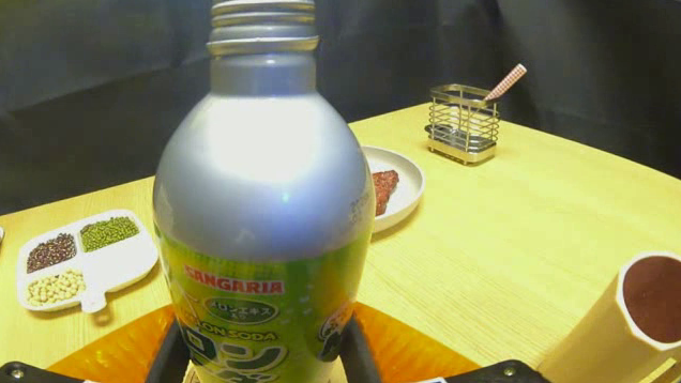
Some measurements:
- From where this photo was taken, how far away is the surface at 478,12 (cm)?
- Approximately 81.3 centimeters
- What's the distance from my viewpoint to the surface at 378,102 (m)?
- Approximately 0.751 meters
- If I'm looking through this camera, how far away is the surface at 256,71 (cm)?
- Approximately 7.4 centimeters
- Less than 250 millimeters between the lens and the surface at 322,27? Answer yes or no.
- No
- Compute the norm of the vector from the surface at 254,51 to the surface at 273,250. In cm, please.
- Approximately 5.2 centimeters
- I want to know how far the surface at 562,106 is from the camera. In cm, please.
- Approximately 74.6 centimeters
